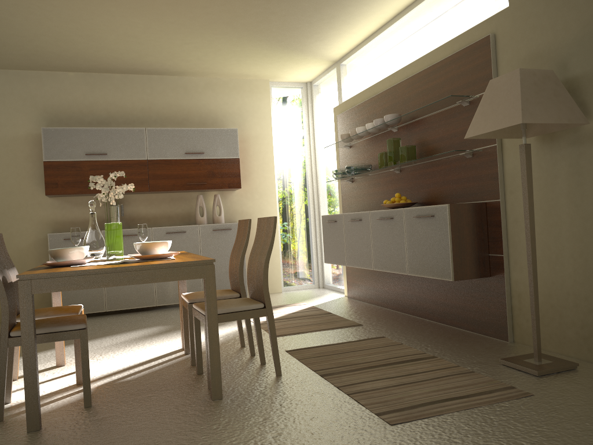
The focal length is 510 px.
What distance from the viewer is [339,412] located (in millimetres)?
2591

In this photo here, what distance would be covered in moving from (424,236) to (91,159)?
4.08 metres

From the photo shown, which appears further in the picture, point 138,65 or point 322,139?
point 322,139

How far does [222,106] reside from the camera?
6.97 metres

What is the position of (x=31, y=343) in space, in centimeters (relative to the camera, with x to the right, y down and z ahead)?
(-133, 61, 258)

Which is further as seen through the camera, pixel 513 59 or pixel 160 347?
pixel 160 347

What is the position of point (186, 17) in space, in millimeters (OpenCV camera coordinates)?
(-1051, -1965, 4917)

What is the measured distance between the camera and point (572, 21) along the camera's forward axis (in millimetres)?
3133

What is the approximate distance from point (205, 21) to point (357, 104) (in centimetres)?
191

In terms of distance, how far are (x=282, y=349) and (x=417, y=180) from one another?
6.56 feet

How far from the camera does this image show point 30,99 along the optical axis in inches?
244

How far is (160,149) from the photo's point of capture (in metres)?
6.36

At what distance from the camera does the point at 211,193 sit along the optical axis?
6.90m

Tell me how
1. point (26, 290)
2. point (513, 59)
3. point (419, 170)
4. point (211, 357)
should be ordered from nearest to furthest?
1. point (26, 290)
2. point (211, 357)
3. point (513, 59)
4. point (419, 170)

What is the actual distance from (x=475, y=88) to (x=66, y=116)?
4.84 m

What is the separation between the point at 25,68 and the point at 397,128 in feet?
14.6

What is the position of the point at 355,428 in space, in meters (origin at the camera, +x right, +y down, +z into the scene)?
(0.27, 0.95, 2.38)

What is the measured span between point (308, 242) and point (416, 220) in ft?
11.1

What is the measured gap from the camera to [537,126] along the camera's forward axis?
333cm

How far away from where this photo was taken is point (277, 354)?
3.27 metres

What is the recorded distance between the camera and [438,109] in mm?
4251

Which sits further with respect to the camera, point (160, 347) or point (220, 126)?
point (220, 126)

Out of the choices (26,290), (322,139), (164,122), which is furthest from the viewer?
(322,139)
